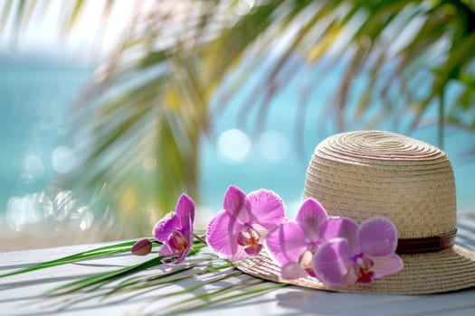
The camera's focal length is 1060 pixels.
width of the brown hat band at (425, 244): 2 cm
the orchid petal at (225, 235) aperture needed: 4 cm
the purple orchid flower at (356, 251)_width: 9 cm
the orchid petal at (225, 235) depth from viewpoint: 125 cm
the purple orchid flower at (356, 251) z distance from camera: 117 cm
